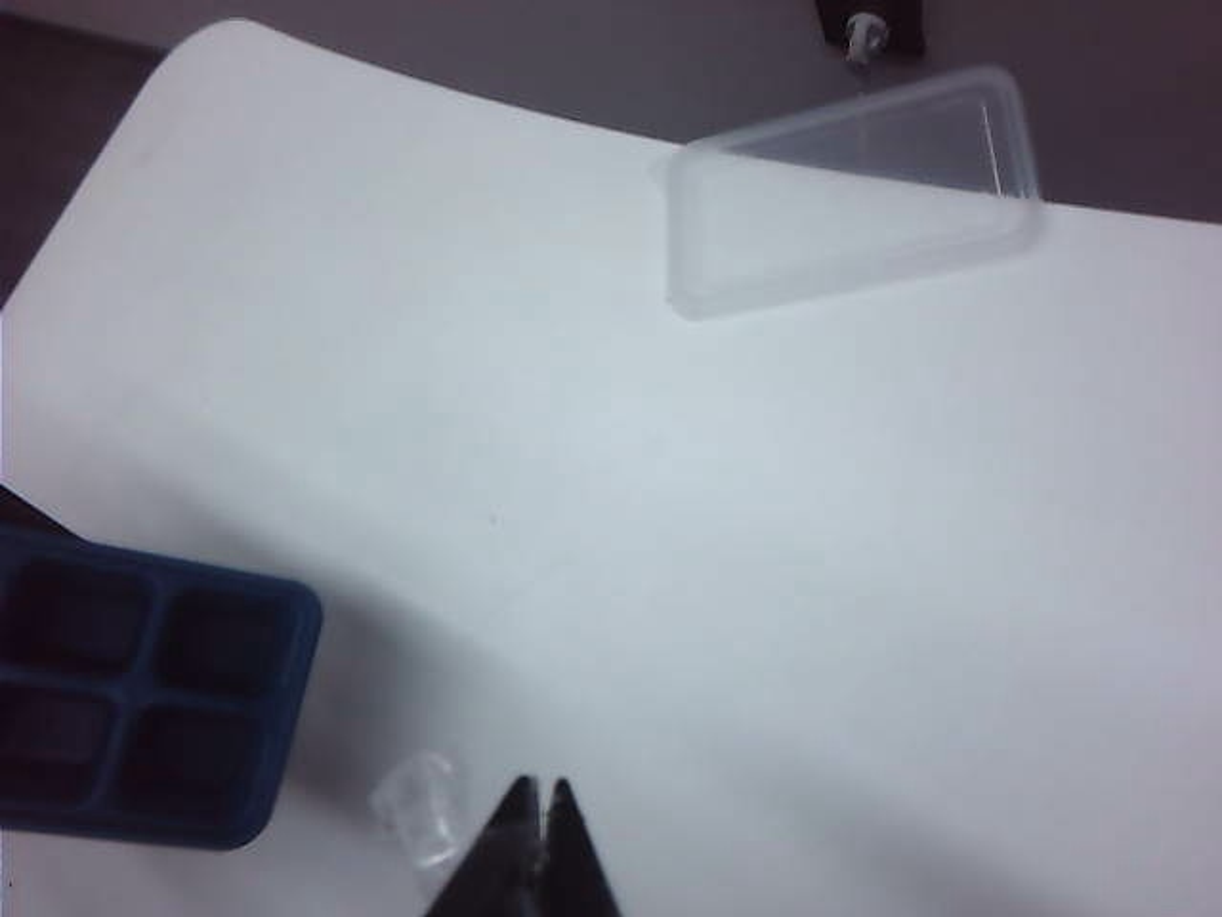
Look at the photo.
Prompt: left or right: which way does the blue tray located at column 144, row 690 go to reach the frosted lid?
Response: Right

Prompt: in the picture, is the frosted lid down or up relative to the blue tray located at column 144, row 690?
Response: Up

